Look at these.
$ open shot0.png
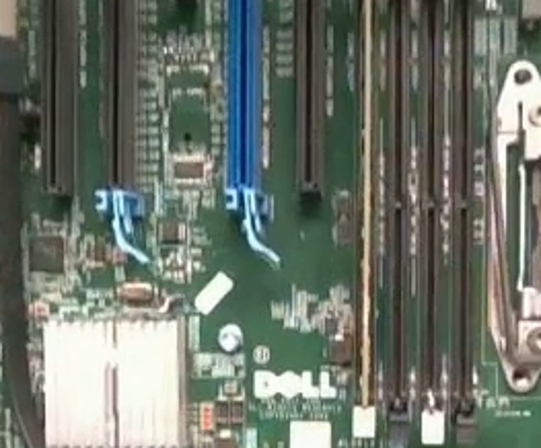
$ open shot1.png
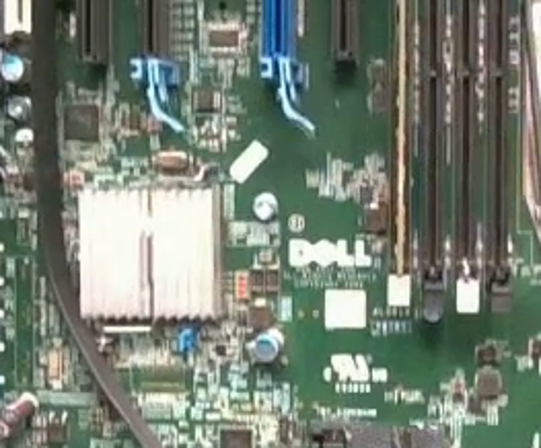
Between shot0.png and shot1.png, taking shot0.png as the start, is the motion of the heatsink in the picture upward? Yes
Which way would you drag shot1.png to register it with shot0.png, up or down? Down
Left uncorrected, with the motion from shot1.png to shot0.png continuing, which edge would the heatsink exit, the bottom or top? Bottom
